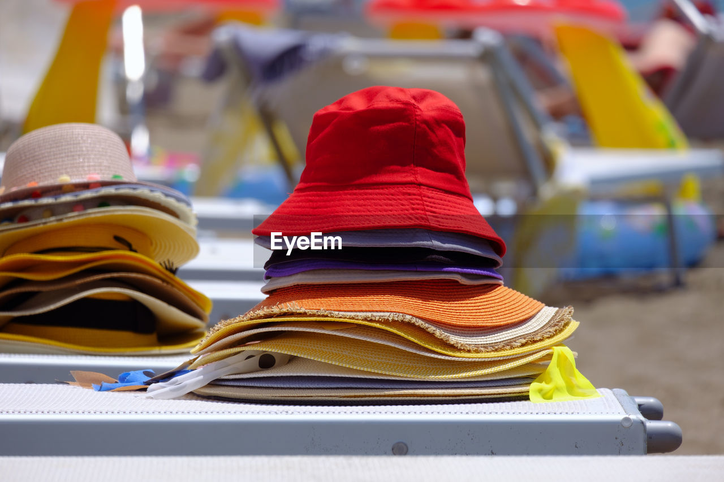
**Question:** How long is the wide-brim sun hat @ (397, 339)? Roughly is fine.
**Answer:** 0.4 m

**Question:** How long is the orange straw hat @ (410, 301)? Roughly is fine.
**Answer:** 0.4 m

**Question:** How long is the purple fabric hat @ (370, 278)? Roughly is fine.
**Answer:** 0.3 m

